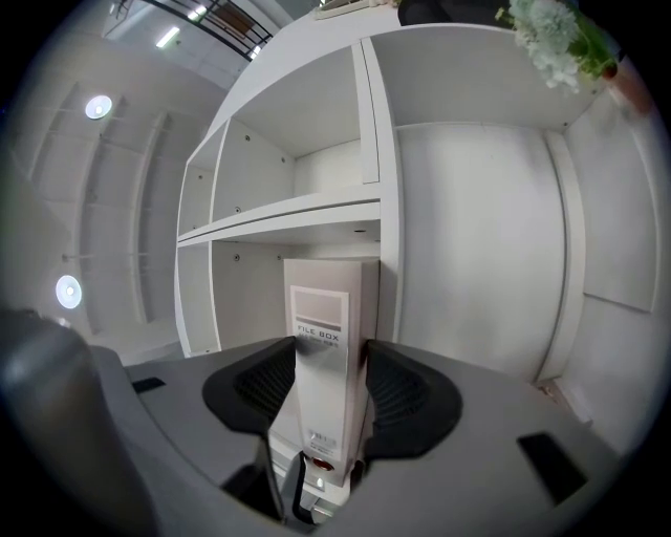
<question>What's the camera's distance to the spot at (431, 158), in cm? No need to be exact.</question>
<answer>30</answer>
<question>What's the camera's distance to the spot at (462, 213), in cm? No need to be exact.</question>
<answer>29</answer>
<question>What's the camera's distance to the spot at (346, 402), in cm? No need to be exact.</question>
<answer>9</answer>
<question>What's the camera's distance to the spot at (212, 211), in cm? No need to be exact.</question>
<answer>26</answer>
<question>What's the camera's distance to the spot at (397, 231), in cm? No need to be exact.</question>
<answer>12</answer>
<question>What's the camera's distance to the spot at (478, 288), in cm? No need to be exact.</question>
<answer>28</answer>
